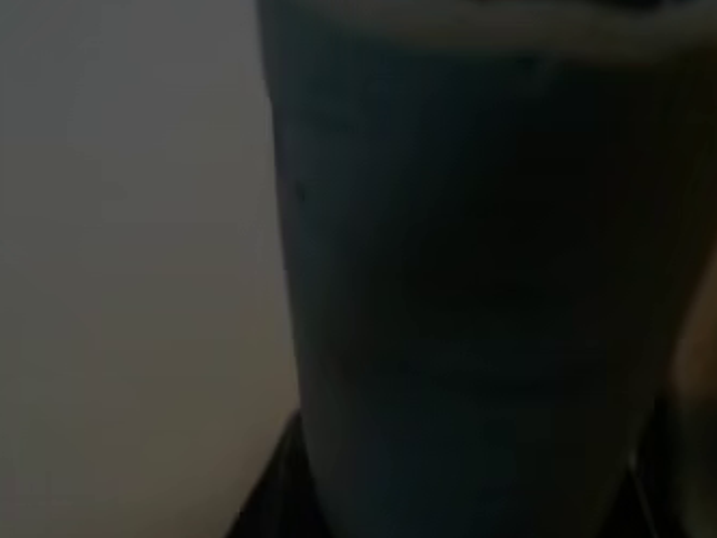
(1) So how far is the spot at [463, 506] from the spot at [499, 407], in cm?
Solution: 1.0 cm
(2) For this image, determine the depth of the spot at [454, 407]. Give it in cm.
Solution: 5.5 cm
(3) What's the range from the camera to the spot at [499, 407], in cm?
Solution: 5.4 cm
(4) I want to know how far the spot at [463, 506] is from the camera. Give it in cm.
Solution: 6.0 cm
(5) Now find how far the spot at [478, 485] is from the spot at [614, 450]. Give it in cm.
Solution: 1.1 cm
